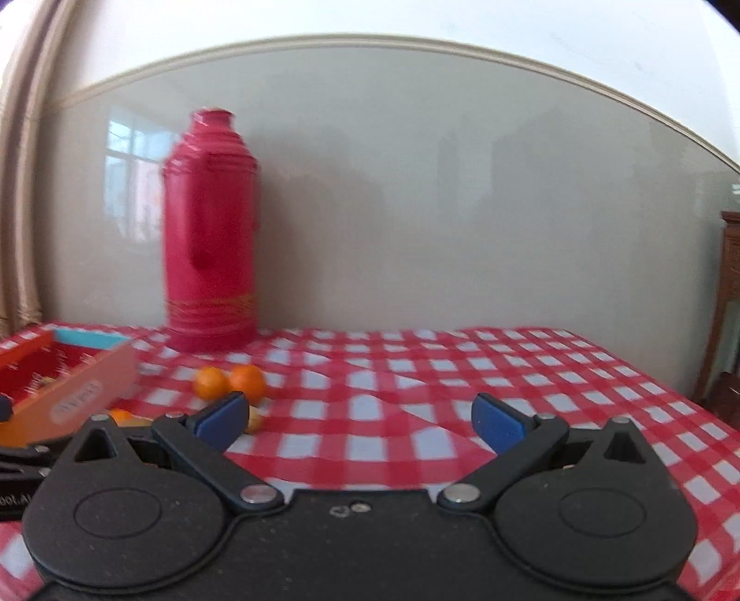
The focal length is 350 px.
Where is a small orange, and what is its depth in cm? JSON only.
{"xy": [248, 378], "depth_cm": 29.5}
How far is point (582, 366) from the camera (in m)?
0.384
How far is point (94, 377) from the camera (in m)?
0.245
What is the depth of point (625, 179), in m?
0.505
